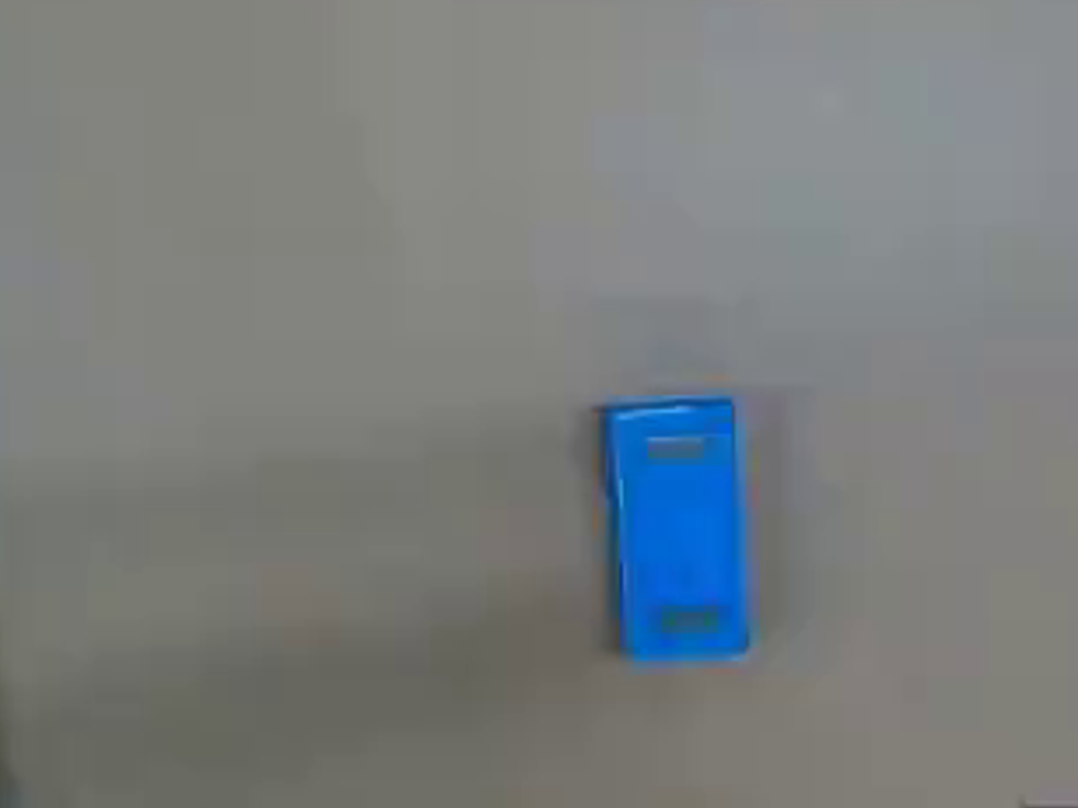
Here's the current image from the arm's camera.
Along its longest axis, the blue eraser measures 11 centimetres.
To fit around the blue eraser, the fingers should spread 5 centimetres.
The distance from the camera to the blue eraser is 56 centimetres.
